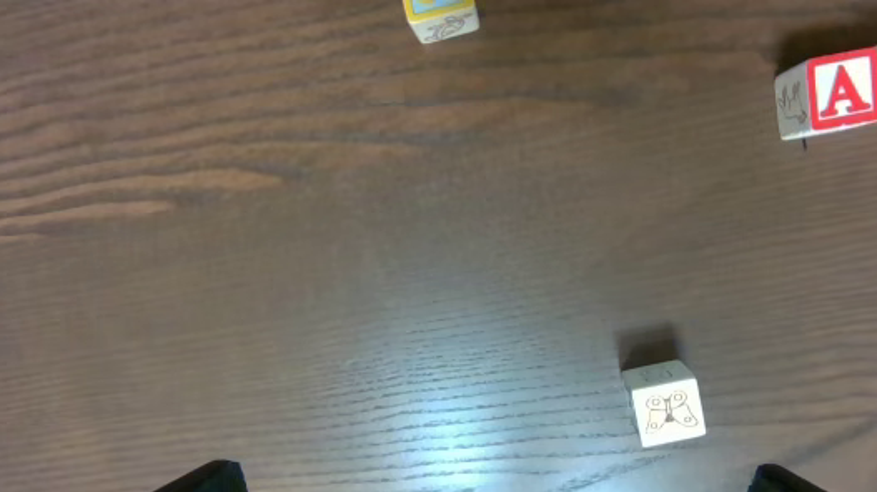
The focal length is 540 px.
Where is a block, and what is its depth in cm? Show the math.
Location: (661, 383)
Opposite edges: (656, 365), (673, 441)
Apparent size = √((673 − 656)² + (441 − 365)²) = 78 px
True size ≈ 3.7 cm
Depth = focal length × true size ÷ apparent size = 540 × 3.7 ÷ 78 = 25.6 cm
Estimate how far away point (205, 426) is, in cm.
30.0
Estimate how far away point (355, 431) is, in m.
0.295
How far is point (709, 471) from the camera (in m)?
0.285
